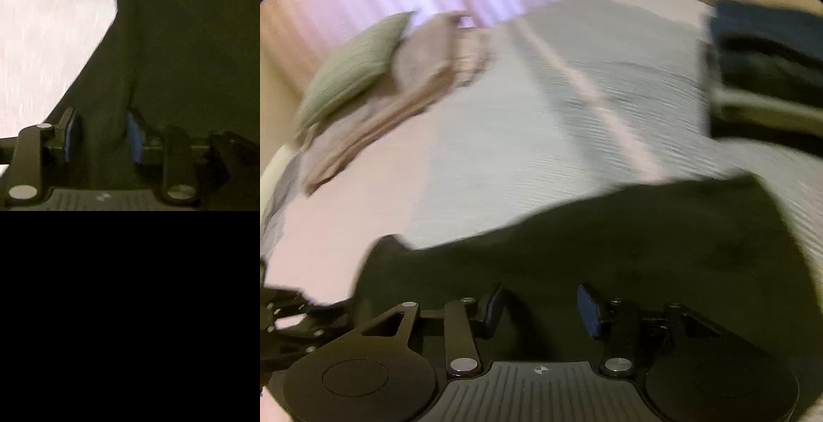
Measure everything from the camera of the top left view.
Q1. Estimate depth: point (149, 75). (in centimeters) Digits only.
A1. 17.3

Q2. Estimate depth: the bed at (1, 1). (in centimeters) Digits only.
A2. 22.5

Q3. Estimate depth: point (242, 14). (in centimeters) Digits only.
A3. 18.6

